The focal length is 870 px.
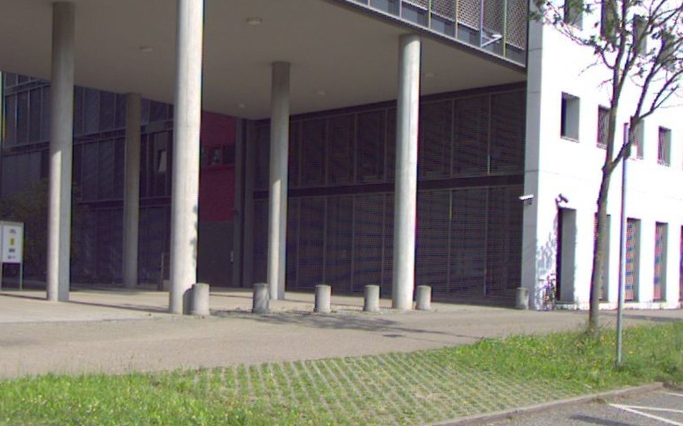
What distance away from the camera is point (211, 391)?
812cm

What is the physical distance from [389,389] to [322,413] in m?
1.81

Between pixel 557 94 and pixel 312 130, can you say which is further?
pixel 312 130

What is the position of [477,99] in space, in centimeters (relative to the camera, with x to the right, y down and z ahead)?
(439, -363, 3124)

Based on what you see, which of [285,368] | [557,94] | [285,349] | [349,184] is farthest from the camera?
[349,184]

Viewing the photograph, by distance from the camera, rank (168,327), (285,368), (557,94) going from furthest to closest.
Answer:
(557,94)
(168,327)
(285,368)

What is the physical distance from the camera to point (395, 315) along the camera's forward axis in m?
19.8

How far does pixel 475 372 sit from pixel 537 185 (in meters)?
17.5

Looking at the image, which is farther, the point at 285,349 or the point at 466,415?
the point at 285,349

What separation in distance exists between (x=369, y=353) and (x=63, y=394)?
5798mm

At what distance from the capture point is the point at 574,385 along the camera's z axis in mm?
11040

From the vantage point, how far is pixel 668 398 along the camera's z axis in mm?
11243

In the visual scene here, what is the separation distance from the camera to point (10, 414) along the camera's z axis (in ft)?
20.0

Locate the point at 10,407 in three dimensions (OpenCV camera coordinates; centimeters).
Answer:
(-253, 144, 631)

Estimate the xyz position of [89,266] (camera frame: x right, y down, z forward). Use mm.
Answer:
(-11859, 2354, 40088)

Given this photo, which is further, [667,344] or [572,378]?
[667,344]

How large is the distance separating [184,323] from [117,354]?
4.82 metres

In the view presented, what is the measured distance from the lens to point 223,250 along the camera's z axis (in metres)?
38.0

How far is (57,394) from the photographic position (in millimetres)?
6685

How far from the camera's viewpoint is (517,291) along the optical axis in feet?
98.8

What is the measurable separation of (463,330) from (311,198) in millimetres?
19228

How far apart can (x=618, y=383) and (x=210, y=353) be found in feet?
16.6

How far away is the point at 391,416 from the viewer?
793cm
